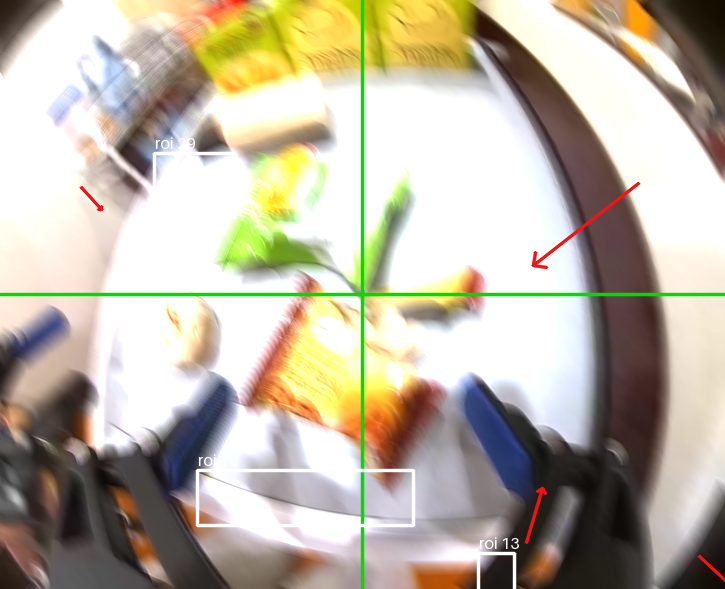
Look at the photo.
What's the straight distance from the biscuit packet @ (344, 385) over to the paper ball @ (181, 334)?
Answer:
110 mm
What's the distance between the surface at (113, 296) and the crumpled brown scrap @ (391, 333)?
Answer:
240 mm
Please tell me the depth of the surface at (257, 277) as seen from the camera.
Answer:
177 mm
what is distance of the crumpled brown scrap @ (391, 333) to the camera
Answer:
127 mm
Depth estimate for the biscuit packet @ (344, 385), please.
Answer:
113 mm
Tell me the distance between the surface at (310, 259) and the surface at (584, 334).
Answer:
176 mm
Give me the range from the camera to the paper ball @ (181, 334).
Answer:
150 mm
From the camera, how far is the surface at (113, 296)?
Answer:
184 mm
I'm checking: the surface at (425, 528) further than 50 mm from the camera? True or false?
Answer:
true
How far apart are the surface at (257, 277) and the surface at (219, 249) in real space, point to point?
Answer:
47 mm
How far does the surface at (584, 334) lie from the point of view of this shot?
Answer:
124 mm
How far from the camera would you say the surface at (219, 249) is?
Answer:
192 mm
